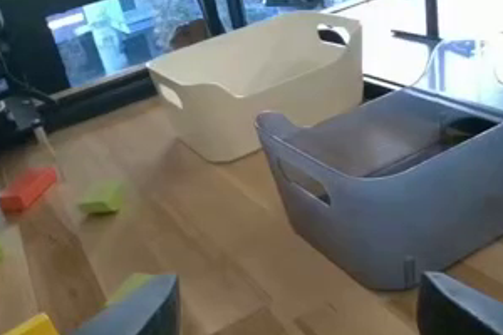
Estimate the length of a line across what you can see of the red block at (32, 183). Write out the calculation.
Actual size: about 6.3 cm
Endpoints: (4, 210), (50, 167)
Apparent size = sqrt((50 - 4)^2 + (210 - 167)^2) = 63 px
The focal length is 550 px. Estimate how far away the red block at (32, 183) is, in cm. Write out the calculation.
Distance from the camera = focal length * actual size / apparent size = 550 * 6.3 / 63 = 55.0 cm
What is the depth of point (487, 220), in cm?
32.1
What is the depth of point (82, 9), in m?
1.16
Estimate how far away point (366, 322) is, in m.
0.30
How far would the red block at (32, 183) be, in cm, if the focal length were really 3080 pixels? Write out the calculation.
Distance from the camera = focal length * actual size / apparent size = 3080 * 6.3 / 63 = 308.0 cm
